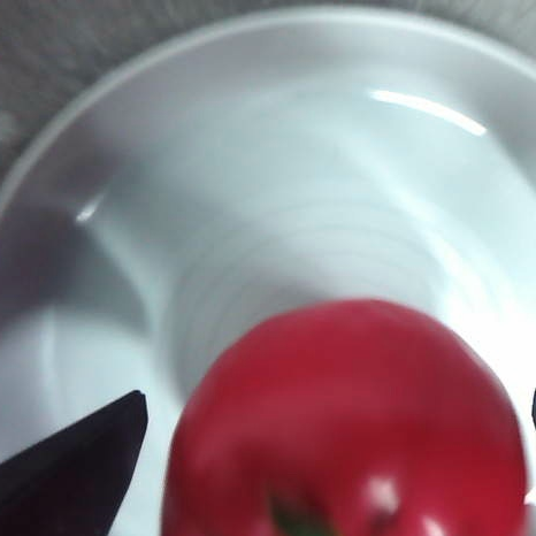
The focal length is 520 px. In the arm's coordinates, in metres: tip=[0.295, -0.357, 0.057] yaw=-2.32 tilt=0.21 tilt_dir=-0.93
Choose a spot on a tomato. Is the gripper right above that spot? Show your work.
Tomato: pixel (345, 431)
Where the gripper would land: (346, 402)
Error right in the image ≈ 0.000 m
Error up in the image ≈ 0.008 m (measured in the arm's xy plane; from this camera angle, the point appears below the landing spot)
Image right, in the arm's axes = (cos(yaw), sin(yaw)) = (cos(-2.32), sin(-2.32)) = (-0.681, -0.732)
Image up, in the arm's axes = (-sin(yaw), cos(yaw)) = (0.732, -0.681)
Move = error right × image right + error up × image up = 0.000 × (-0.681, -0.732) + 0.008 × (0.732, -0.681) = (0.006, -0.005) m
New position = tip + move = (0.295, -0.357) + (0.006, -0.005) = (0.301, -0.362) m
Distance to move = √(0.006² + (-0.005)²) = 0.008 m
Lined up (within 0.02 m)? 0.008 < 0.02, so yes
